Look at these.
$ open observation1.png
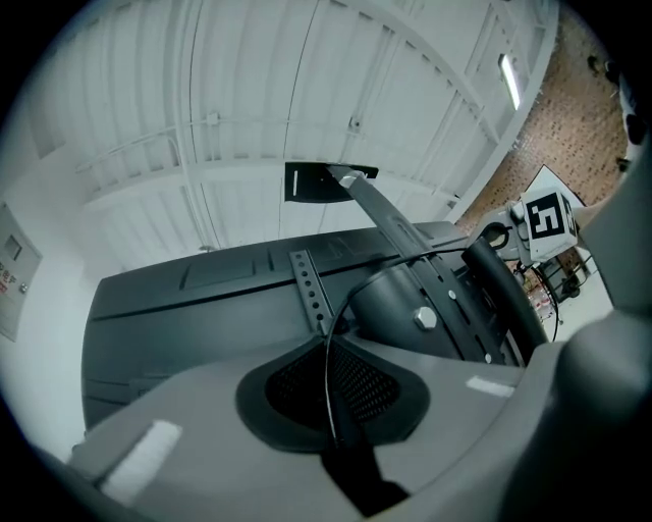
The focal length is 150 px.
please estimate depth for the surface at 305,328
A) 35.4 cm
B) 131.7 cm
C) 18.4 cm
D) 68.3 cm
C
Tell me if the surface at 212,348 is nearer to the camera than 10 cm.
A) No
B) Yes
A
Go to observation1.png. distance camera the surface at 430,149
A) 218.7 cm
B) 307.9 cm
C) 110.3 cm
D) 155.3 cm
D
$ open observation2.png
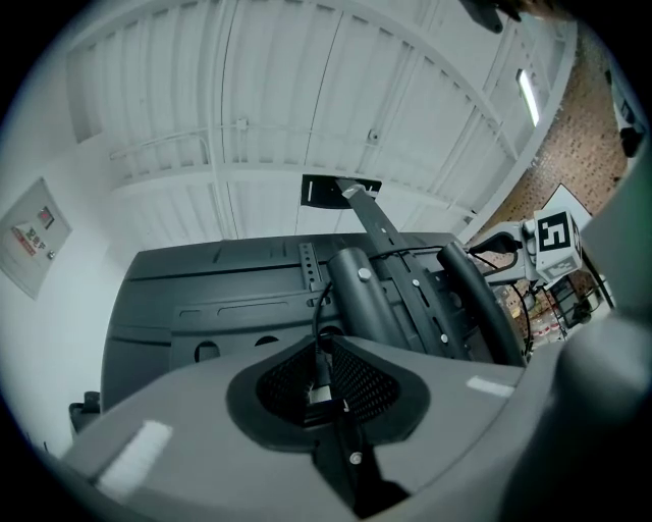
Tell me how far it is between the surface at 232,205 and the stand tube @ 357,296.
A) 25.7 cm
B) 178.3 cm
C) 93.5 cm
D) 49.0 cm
B
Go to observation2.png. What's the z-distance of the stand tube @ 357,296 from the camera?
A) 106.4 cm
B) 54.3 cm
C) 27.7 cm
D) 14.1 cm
D
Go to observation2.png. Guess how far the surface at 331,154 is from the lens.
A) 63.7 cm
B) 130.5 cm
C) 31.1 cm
B
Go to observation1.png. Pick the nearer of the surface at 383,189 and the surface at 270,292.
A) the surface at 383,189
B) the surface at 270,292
B
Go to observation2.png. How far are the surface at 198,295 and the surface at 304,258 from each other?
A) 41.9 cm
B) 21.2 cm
B
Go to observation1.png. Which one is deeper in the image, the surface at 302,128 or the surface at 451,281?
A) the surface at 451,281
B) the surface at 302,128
B
